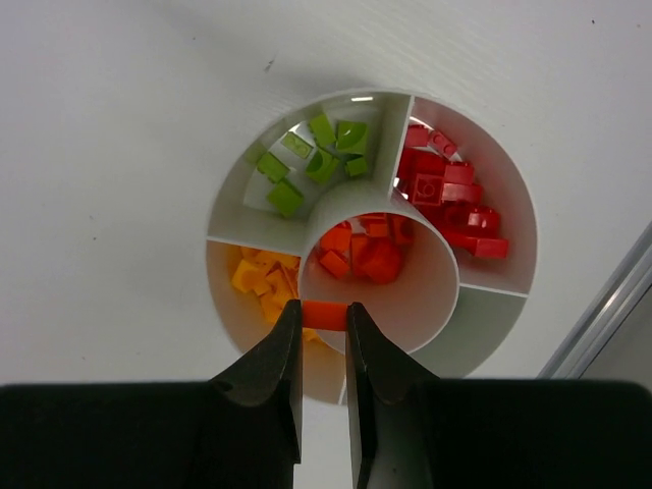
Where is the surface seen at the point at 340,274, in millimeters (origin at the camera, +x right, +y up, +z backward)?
(4, -14, -230)

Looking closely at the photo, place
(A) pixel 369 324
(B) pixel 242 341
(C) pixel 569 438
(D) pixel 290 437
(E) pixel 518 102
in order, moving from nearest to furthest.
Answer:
(C) pixel 569 438, (D) pixel 290 437, (A) pixel 369 324, (B) pixel 242 341, (E) pixel 518 102

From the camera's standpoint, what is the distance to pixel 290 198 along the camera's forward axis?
22.0cm

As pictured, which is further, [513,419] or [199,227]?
[199,227]

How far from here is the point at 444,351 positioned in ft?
0.69

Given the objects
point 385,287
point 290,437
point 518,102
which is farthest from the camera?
point 518,102

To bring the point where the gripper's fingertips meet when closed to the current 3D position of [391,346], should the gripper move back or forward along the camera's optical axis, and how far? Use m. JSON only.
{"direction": "back", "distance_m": 0.052}

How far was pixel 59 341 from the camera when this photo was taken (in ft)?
0.94

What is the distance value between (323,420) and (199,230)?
0.17 meters

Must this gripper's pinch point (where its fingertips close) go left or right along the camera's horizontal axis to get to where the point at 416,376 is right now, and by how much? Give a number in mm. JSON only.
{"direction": "right", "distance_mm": 19}

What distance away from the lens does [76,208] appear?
0.848 feet

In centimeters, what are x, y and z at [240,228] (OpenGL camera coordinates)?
(-4.4, 1.0, -19.2)

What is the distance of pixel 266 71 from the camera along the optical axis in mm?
236

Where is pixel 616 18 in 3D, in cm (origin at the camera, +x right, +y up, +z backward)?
(16.4, 13.4, -23.0)

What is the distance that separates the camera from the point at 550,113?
24.5cm

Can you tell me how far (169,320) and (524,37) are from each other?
0.956 ft

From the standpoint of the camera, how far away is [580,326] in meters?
0.29

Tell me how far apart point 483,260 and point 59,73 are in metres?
0.26

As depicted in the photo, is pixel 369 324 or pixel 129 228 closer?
pixel 369 324

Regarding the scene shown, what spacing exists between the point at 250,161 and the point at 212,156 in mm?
63

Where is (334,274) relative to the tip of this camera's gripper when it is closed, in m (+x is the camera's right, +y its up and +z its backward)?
(0.003, 0.007, -0.081)

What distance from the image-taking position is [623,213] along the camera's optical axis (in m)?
0.26

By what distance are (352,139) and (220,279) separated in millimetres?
101

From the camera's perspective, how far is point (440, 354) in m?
0.21

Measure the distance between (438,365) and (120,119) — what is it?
9.20 inches

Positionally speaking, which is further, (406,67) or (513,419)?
(406,67)

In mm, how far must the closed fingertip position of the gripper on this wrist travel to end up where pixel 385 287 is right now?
78
